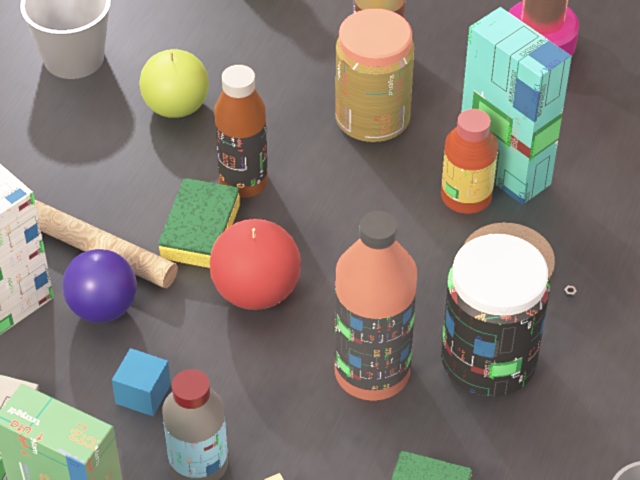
(1) How far into the scene is the jar @ <374, 75>, counting from the camera in centimeters? No need to be exact. Answer in JSON.
Solution: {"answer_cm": 157}
(2) How far off is the ball @ <99, 285> from whoever took this picture in centimeters? No need to be exact. Answer in JSON.
Solution: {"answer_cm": 145}
(3) distance from camera to the spot at <568, 37> in centimeters? No need to be exact. Answer in JSON.
Solution: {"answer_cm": 170}
